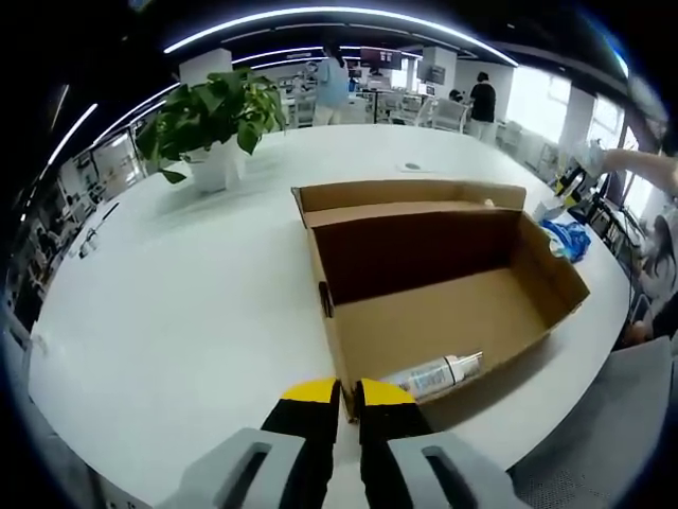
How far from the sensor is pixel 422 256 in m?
0.243

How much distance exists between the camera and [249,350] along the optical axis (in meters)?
0.208

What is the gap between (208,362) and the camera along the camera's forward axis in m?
0.195

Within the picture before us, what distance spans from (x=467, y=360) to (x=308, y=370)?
150 millimetres

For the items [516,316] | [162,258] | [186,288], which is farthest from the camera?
[162,258]

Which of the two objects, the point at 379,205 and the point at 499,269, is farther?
the point at 379,205

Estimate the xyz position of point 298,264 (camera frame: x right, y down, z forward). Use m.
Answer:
(-0.068, -0.015, 0.287)

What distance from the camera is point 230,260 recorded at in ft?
0.959

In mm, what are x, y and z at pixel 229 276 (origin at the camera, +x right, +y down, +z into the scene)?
(-164, 0, 274)

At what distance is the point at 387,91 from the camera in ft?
7.470

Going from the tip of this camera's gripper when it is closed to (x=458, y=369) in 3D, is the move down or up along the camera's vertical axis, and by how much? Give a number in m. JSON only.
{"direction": "down", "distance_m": 0.031}

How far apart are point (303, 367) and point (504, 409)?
8.49 inches

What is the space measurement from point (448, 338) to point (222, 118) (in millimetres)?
516

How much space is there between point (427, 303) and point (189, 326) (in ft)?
0.957

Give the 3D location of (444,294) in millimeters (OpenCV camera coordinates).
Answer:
(114, 22, 253)

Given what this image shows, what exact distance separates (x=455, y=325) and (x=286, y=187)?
406 millimetres

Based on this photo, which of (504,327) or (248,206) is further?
(248,206)

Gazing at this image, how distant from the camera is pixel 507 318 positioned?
227mm

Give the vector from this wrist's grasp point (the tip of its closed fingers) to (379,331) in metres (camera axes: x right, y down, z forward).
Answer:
(0.033, 0.006, 0.098)

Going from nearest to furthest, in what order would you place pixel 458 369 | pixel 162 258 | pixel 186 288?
pixel 458 369 < pixel 186 288 < pixel 162 258

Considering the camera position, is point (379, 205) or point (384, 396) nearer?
point (384, 396)

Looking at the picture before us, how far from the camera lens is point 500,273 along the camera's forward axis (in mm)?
278

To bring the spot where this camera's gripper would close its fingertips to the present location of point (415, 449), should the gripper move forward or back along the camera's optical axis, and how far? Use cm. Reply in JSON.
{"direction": "back", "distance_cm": 7.3}

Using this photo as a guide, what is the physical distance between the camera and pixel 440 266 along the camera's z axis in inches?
10.27

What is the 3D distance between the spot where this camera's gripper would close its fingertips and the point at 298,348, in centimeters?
10.4

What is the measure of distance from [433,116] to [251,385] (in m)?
3.376

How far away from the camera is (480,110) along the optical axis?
2.142 metres
